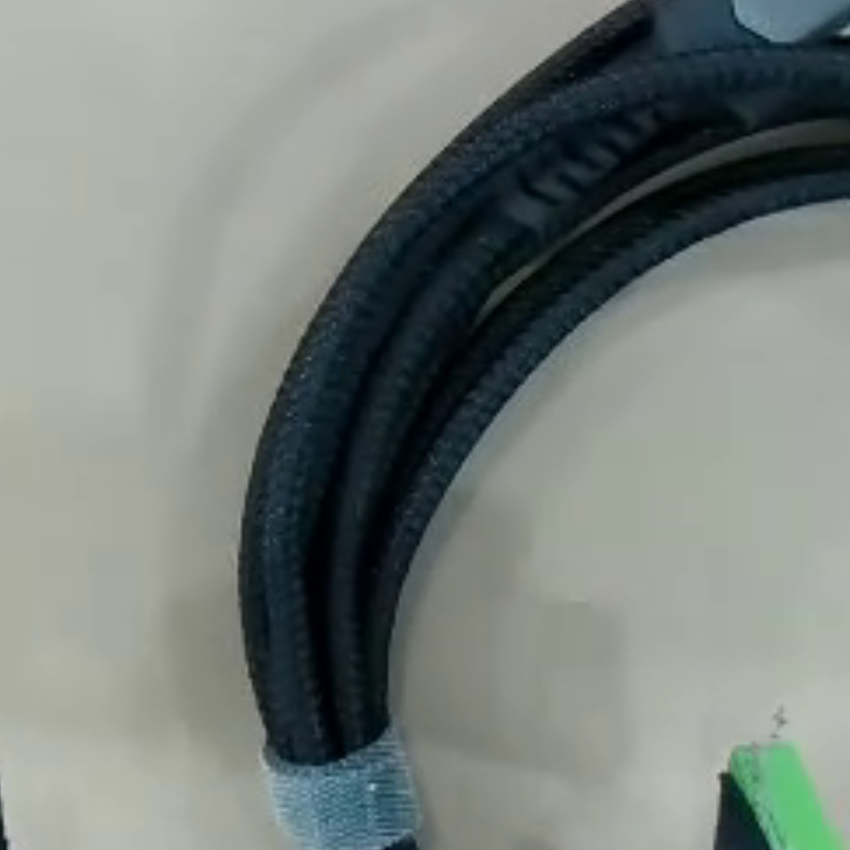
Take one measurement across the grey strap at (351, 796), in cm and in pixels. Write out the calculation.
Real size: about 1.7 cm
Opposite edges: (273, 812), (413, 784)
Size in pixels = sqrt((413 - 273)^2 + (812 - 784)^2) = 143 px
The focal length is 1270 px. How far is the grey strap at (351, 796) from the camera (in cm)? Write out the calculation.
Distance from the camera = focal length * real size / size in pixels = 1270 * 1.7 / 143 = 15.1 cm
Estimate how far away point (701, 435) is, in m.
0.15
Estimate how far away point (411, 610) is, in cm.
15.6
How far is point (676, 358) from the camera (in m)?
0.15
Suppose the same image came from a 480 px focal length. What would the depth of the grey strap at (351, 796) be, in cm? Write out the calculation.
Distance from the camera = focal length * real size / size in pixels = 480 * 1.7 / 143 = 5.7 cm
